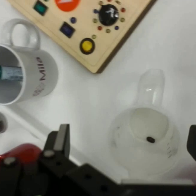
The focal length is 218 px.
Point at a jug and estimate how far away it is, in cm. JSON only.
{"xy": [146, 151], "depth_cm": 33.6}
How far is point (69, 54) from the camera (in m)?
0.354
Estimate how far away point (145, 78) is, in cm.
31.7
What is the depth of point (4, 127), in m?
0.422
